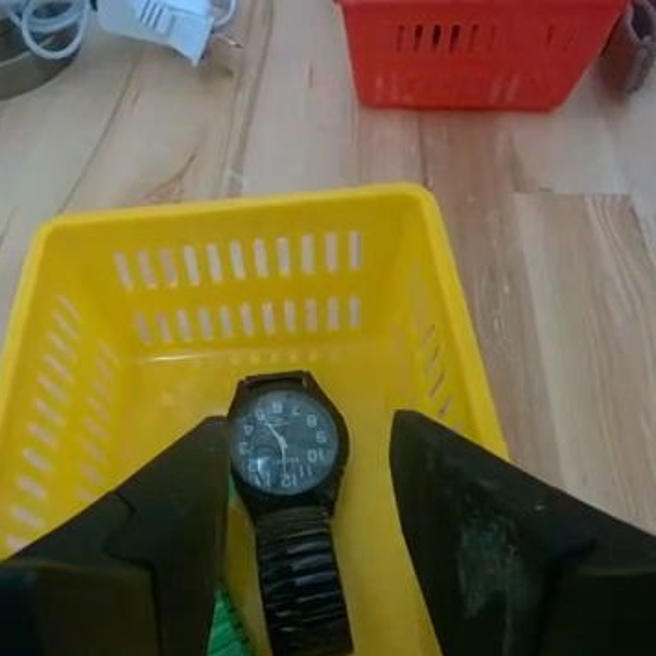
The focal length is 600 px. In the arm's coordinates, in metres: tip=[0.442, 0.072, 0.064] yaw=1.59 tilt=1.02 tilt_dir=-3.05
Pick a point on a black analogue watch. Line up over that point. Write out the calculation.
Black analogue watch: at (288, 448)
Where the gripper would land: (328, 535)
Error right in the image ≈ -0.009 m
Error up in the image ≈ 0.026 m
Image right, in the arm's axes = (cos(yaw), sin(yaw)) = (cos(1.59), sin(1.59)) = (-0.019, 1.000)
Image up, in the arm's axes = (-sin(yaw), cos(yaw)) = (-1.000, -0.019)
Move = error right · image right + error up · image up = -0.009 · (-0.019, 1.000) + 0.026 · (-1.000, -0.019) = (-0.026, -0.009) m
New position = tip + move = (0.442, 0.072) + (-0.026, -0.009) = (0.416, 0.063) m
Length of the move = √((-0.026)² + (-0.009)²) = 0.028 m
Lined up to begin with (within 0.02 m)? 0.028 ≥ 0.02, so no
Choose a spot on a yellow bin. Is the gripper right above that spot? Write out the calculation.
Yellow bin: at (91, 293)
Where the gripper would land: (328, 535)
Error right in the image ≈ -0.069 m
Error up in the image ≈ 0.073 m
Image right, in the arm's axes = (cos(yaw), sin(yaw)) = (cos(1.59), sin(1.59)) = (-0.019, 1.000)
Image up, in the arm's axes = (-sin(yaw), cos(yaw)) = (-1.000, -0.019)
Move = error right · image right + error up · image up = -0.069 · (-0.019, 1.000) + 0.073 · (-1.000, -0.019) = (-0.072, -0.070) m
New position = tip + move = (0.442, 0.072) + (-0.072, -0.070) = (0.370, 0.002) m
Length of the move = √((-0.072)² + (-0.070)²) = 0.100 m
Lined up (within 0.02 m)? 0.100 ≥ 0.02, so no
